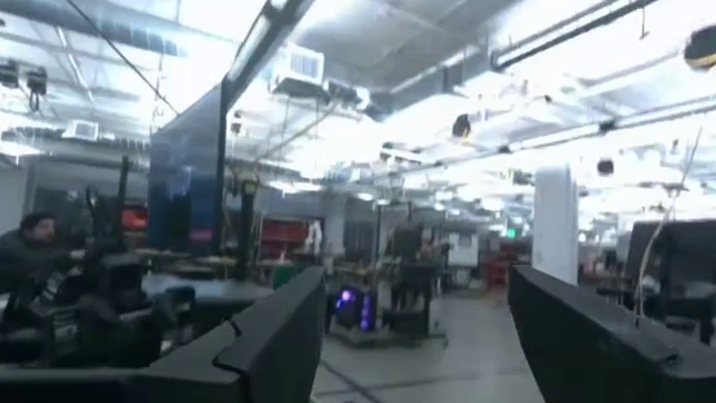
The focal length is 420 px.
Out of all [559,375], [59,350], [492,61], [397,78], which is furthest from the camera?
[397,78]

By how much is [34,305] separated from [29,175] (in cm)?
486.7

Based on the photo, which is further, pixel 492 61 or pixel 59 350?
pixel 492 61

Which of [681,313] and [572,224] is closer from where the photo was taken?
[681,313]

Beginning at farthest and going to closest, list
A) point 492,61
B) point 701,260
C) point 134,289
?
point 492,61
point 701,260
point 134,289

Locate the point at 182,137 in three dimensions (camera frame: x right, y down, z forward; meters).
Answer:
(-0.516, -0.188, 1.265)

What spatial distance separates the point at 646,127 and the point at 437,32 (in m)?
2.666

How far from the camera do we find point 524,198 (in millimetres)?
5786

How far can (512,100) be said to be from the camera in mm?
4513

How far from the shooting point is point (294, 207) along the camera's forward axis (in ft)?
17.841

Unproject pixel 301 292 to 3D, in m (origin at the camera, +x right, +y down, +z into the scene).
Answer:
(-0.012, 0.020, 0.091)

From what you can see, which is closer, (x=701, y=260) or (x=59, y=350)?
(x=59, y=350)

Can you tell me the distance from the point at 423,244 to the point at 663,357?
5267 millimetres

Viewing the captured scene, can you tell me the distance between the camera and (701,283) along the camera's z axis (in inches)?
92.80

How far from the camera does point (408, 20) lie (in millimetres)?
3461

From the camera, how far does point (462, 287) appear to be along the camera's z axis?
5710 mm

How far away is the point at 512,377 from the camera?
384.1 centimetres

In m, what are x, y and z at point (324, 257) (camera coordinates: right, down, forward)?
(-0.426, 0.731, 5.473)

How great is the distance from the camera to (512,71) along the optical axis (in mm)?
3967

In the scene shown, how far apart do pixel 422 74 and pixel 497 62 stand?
808 mm

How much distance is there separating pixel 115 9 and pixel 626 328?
423.6cm

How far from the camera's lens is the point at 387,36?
146.61 inches

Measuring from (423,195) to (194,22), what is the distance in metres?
3.353
